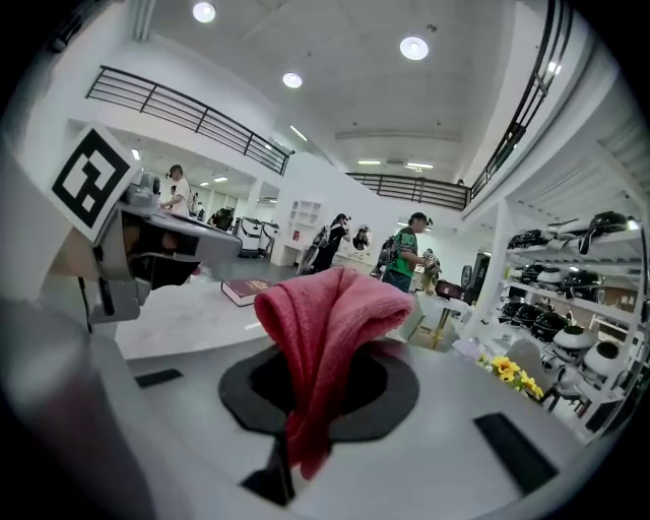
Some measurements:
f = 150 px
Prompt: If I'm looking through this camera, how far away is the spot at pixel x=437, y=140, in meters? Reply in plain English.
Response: The estimated depth of the spot at pixel x=437, y=140 from the camera is 3.99 m.

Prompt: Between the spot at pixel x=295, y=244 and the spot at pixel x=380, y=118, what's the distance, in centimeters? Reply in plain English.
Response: The 3D distance between the spot at pixel x=295, y=244 and the spot at pixel x=380, y=118 comes to 519 cm.

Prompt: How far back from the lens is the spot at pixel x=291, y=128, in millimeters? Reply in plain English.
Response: The range from the camera to the spot at pixel x=291, y=128 is 4751 mm.

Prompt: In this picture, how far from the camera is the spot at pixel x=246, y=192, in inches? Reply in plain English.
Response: Along the camera's viewing axis, the spot at pixel x=246, y=192 is 205 in out.

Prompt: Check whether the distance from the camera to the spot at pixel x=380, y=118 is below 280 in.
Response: yes

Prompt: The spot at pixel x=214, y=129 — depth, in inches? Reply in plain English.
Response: The spot at pixel x=214, y=129 sits 113 in from the camera.

